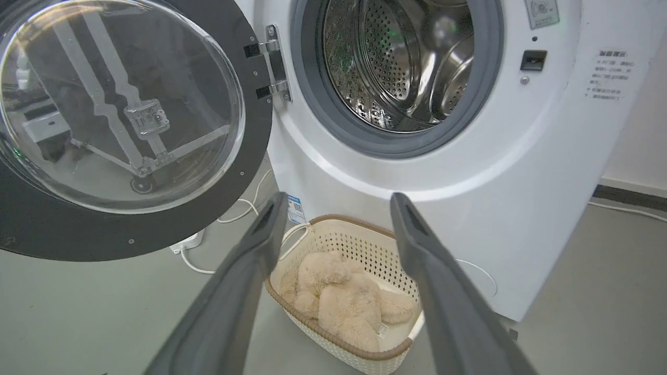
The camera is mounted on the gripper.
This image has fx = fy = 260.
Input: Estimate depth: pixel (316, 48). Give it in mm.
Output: 493 millimeters.
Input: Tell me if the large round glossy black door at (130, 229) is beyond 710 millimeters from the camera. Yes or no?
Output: No.
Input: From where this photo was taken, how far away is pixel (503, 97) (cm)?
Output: 31.4 centimeters.
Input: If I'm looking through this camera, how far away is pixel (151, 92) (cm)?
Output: 38.0 centimeters.
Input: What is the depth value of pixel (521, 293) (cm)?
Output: 42.6 centimeters.
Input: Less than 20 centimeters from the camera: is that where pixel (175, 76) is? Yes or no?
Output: No.
